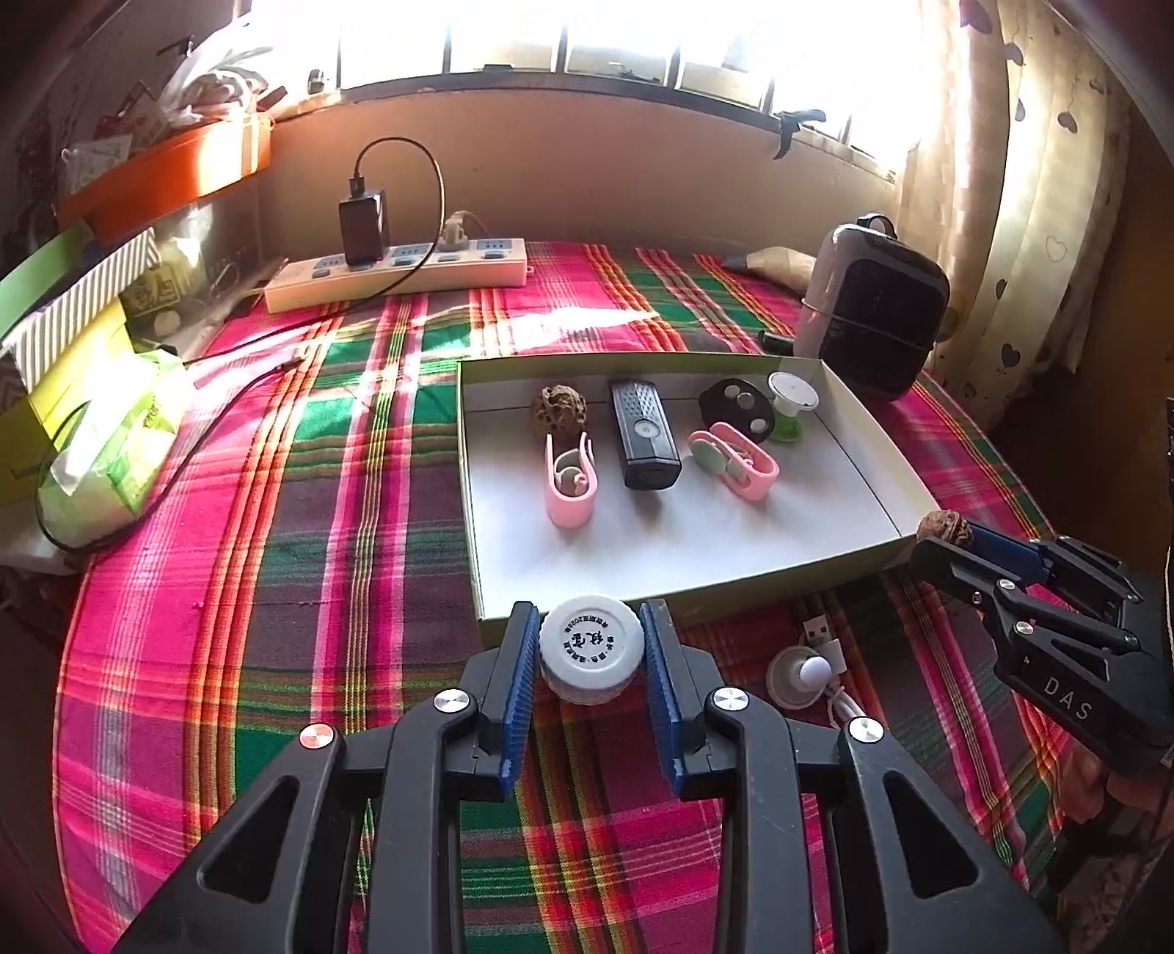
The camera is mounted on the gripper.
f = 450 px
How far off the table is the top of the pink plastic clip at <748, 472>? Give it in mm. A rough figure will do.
about 20 millimeters

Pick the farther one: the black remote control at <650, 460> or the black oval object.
the black oval object

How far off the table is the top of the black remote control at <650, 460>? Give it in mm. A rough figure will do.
about 26 millimeters

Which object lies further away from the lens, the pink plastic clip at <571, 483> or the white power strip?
the white power strip

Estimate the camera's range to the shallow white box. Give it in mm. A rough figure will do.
about 236 millimeters

